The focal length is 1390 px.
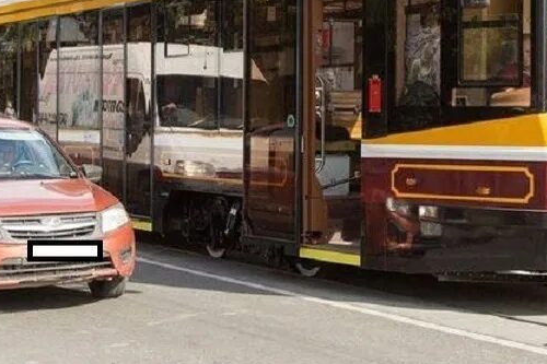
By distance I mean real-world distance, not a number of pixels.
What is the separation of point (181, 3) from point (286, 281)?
318 centimetres

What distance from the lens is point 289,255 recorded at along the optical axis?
479 inches

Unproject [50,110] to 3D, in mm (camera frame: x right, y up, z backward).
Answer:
(-2723, 879, -17300)

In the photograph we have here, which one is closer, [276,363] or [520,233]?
[276,363]

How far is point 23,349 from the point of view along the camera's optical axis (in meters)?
9.16

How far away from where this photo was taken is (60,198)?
10.8 meters

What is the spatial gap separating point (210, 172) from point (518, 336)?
455 centimetres

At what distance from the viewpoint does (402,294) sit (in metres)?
11.4

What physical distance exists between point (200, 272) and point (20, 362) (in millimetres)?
4324

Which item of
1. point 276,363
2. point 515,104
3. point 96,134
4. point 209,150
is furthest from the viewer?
point 96,134

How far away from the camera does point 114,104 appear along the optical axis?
15.4m

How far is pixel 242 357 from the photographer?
8.68 metres

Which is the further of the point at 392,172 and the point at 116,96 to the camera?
the point at 116,96

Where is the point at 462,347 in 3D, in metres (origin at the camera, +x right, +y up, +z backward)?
(1.20, -1.05, -8.87)

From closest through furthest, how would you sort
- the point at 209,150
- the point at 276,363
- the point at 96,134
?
the point at 276,363 < the point at 209,150 < the point at 96,134

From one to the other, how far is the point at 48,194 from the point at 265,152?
6.82ft

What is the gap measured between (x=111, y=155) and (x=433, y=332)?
680 centimetres

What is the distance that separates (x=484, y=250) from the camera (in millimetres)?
10244

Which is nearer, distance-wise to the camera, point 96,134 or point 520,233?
point 520,233

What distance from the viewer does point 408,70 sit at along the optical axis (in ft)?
35.1

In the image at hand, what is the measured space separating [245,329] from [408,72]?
2432mm

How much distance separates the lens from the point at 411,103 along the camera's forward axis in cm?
1065

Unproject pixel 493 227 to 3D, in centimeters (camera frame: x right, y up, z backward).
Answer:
(161, -34, -1016)
